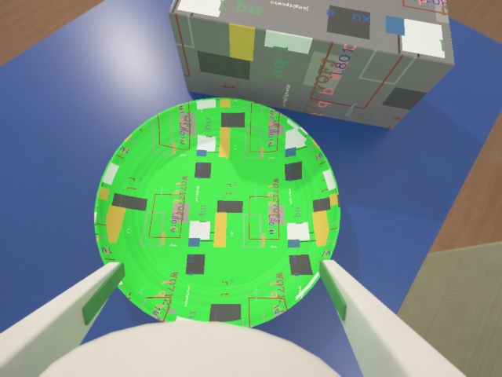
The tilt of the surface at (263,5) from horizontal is 0°.
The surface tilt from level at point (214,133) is 30°.
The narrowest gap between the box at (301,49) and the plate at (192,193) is 0.020 m.
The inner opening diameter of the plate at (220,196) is 0.214 m.
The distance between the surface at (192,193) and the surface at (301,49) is 0.167 m.
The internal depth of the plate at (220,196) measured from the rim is 0.026 m.
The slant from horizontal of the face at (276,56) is 90°.
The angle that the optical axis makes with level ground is 69°.
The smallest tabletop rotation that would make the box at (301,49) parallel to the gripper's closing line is 11°.
